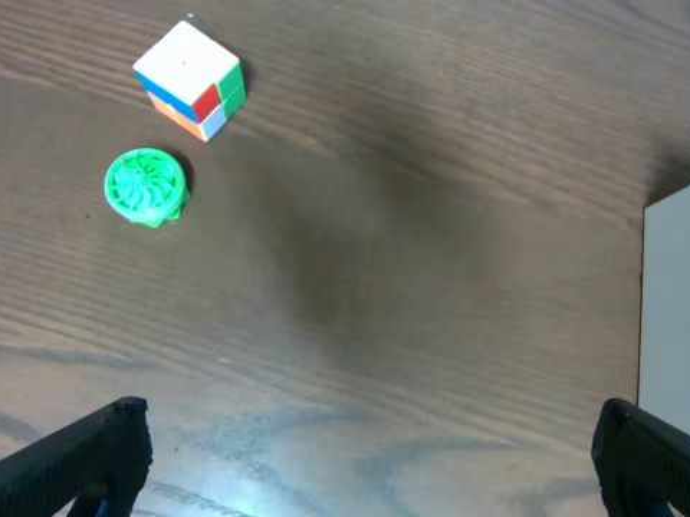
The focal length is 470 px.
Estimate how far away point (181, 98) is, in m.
0.305
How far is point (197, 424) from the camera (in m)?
0.305
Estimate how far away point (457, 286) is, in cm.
35.0
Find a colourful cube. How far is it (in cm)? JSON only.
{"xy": [187, 69], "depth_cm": 31.1}
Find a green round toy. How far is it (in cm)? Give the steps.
Pixel: (147, 193)
Endpoints: (107, 200), (183, 175)
Apparent span = √((183 - 107)² + (200 - 175)²) = 80 px
Physical span ≈ 5.2 cm
Depth = focal length · physical span / apparent span = 470 · 5.2 / 80 = 30.6 cm
